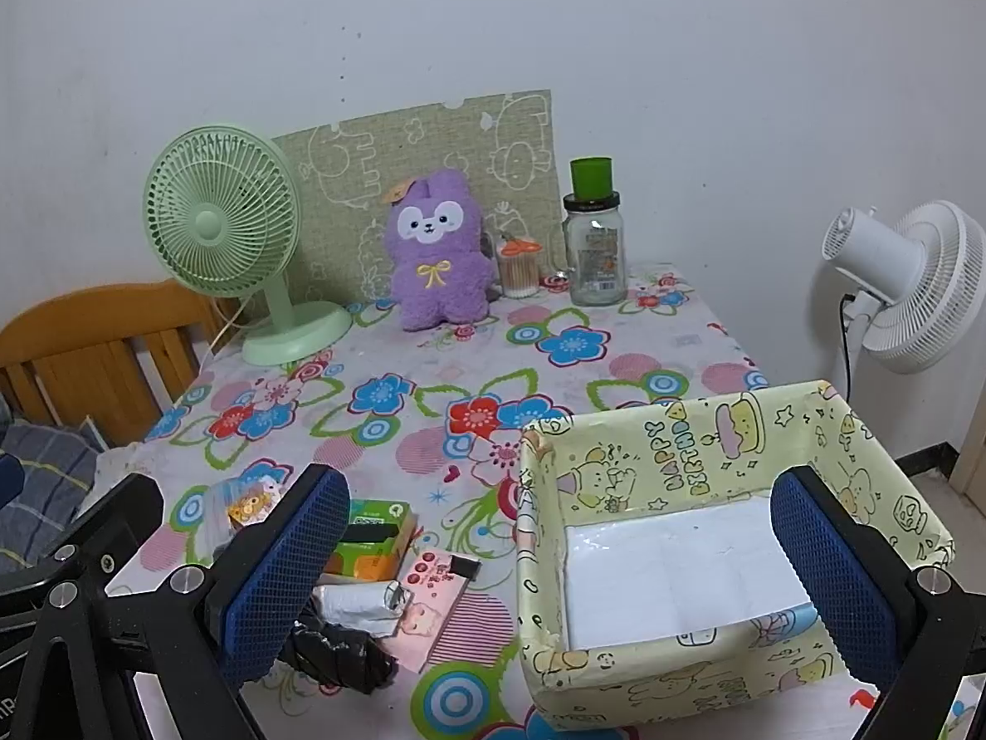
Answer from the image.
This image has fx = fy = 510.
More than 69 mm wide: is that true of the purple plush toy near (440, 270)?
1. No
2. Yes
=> 2. Yes
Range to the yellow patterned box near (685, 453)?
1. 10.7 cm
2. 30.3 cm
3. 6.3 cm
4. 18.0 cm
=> 2. 30.3 cm
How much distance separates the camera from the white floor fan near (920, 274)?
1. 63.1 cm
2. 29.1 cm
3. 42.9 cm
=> 1. 63.1 cm
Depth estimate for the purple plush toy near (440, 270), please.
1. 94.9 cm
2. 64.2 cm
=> 2. 64.2 cm
